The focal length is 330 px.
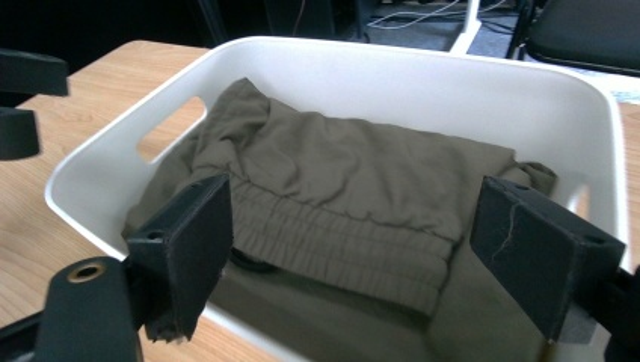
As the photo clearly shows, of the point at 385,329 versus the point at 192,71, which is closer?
the point at 385,329

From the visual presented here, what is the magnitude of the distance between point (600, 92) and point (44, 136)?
54.7cm

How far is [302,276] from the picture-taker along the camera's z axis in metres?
0.206

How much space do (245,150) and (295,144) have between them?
0.039 meters

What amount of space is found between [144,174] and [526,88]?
26.6 centimetres

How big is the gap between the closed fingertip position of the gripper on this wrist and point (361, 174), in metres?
0.127

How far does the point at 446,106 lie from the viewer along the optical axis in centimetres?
23.6

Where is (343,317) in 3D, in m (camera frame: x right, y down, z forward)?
(0.014, 0.078, 0.187)

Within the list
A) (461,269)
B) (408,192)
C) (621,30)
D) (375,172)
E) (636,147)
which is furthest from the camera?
(621,30)

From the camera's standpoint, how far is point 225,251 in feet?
0.302

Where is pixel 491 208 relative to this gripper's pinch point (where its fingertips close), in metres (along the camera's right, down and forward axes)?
(0.038, 0.001, -0.023)

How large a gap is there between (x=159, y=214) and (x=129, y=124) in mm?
186

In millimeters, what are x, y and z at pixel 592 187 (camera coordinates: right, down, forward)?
(129, 3, 154)

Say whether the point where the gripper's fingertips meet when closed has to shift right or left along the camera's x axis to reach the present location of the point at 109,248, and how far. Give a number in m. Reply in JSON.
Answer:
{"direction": "left", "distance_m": 0.102}

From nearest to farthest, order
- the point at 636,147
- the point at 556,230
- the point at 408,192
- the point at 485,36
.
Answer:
the point at 556,230 → the point at 408,192 → the point at 636,147 → the point at 485,36

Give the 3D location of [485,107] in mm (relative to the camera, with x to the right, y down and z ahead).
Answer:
(113, -50, 223)

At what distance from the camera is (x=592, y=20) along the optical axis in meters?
0.710

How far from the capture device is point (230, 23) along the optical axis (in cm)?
147.7

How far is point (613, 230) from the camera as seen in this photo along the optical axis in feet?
0.391

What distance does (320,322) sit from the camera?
188mm

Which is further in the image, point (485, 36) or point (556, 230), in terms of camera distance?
point (485, 36)

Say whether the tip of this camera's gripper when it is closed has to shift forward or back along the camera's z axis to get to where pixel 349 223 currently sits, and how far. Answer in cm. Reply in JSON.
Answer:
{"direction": "forward", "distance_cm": 9.8}

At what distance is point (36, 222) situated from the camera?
30.3cm

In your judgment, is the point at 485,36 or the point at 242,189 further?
the point at 485,36

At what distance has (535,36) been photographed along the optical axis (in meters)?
0.721

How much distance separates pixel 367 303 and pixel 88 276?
15.5cm

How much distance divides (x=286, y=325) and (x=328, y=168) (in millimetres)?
112
